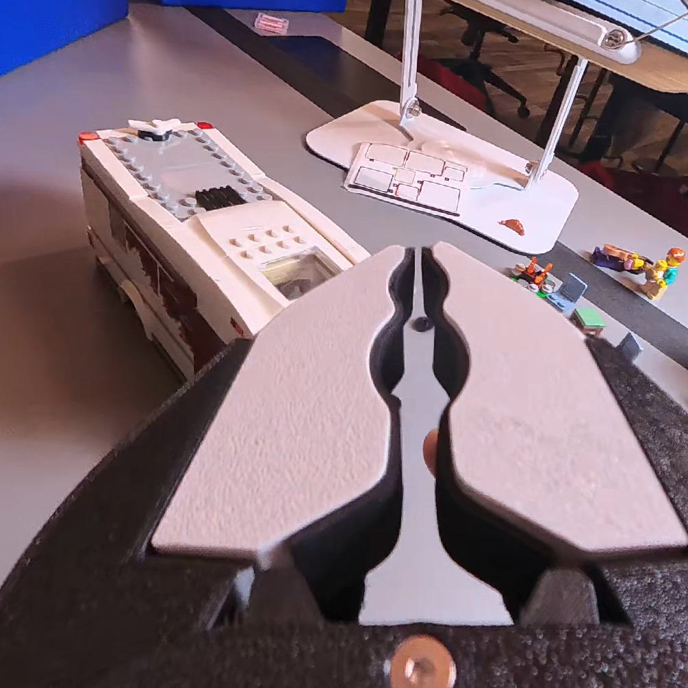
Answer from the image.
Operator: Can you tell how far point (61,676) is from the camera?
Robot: Around 61 mm.
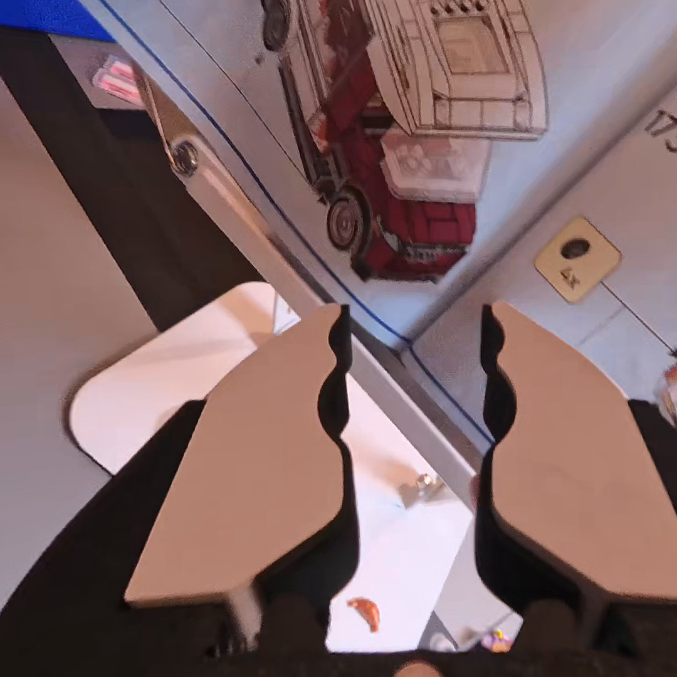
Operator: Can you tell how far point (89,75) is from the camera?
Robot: Around 432 mm.
